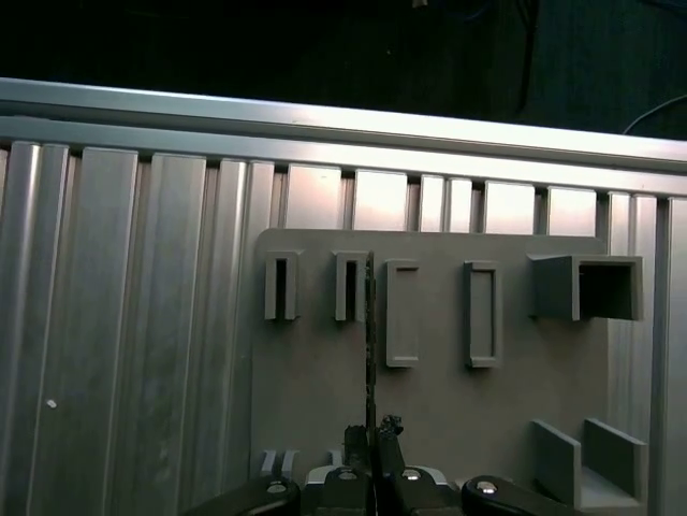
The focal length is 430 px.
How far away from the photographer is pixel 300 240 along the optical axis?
241 millimetres

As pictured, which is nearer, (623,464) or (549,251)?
(623,464)

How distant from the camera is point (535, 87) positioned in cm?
110.8

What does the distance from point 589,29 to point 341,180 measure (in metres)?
1.253

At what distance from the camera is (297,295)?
0.235 metres

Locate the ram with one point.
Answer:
(370, 334)

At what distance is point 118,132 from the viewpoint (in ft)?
0.795

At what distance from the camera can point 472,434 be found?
0.795 feet

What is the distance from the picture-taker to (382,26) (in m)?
1.076

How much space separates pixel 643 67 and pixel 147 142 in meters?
1.378

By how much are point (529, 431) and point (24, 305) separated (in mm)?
295

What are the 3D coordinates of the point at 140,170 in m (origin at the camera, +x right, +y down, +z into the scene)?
(-0.117, -0.054, 0.245)

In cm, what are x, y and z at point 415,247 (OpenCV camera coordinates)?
(4.2, -0.9, 24.4)

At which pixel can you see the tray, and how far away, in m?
(451, 399), 0.242 m

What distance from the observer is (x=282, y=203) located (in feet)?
0.821

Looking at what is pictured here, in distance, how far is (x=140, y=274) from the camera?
0.789 feet

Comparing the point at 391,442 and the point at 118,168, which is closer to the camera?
the point at 391,442

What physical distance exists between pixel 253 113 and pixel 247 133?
0.012 meters

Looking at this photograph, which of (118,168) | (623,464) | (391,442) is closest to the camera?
(391,442)
